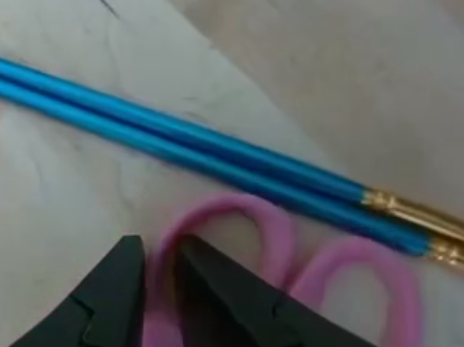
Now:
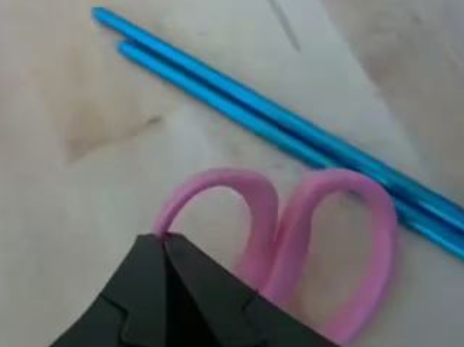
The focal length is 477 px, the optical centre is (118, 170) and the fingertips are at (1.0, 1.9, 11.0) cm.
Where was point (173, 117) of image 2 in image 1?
out of view
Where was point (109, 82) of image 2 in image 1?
out of view
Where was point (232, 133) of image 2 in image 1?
[70, 130]
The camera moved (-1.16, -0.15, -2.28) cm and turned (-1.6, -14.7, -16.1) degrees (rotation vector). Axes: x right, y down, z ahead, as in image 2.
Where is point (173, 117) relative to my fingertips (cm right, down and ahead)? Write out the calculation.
In image 1: out of view, so can't triangulate
Depth ≈ 14.6 cm
Right of the camera = (x - centre x) × depth / focal length = (173 - 118) × 14.6 / 477 = 1.7 cm
Down from the camera = (y - centre y) × depth / focal length = (117 - 170) × 14.6 / 477 = -1.6 cm
Offset = (right, down, depth) - fingertips = (1.7, -1.6, 14.6) - (1.0, 1.9, 11.0) = (0.7, -3.5, 3.6) cm
Would the fingertips close on that exact spot? no
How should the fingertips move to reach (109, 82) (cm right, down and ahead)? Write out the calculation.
In image 1: out of view, so can't triangulate
Depth ≈ 15.5 cm
Right of the camera = (x - centre x) × depth / focal length = (109 - 118) × 15.5 / 477 = -0.3 cm
Down from the camera = (y - centre y) × depth / focal length = (82 - 170) × 15.5 / 477 = -2.9 cm
Offset = (right, down, depth) - fingertips = (-0.3, -2.9, 15.5) - (1.0, 1.9, 11.0) = (-1.3, -4.8, 4.5) cm
Would the fingertips close on that exact spot? no
